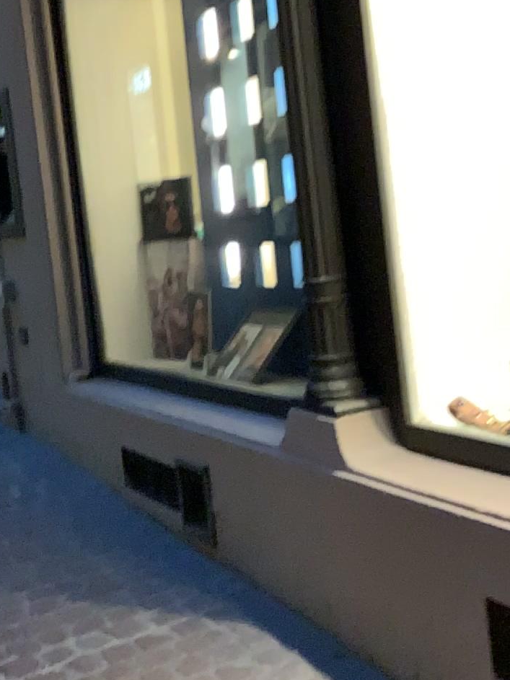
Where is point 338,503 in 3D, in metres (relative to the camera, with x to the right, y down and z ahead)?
(0.20, 0.39, 2.82)

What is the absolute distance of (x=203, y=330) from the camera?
462 cm

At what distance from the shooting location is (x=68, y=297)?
4782 mm

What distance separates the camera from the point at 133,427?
4.18m

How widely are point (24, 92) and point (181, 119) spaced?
2.18 feet

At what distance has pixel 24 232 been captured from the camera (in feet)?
16.2

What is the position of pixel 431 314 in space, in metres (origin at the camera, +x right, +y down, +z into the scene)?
(0.43, -0.06, 2.87)

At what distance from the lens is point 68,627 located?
317 centimetres

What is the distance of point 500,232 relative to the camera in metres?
2.95

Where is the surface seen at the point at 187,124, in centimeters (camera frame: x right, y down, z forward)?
(-27, -87, 463)

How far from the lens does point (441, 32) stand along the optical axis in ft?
9.30

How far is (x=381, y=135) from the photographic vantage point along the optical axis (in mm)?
2772

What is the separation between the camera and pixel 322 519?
2.91 meters
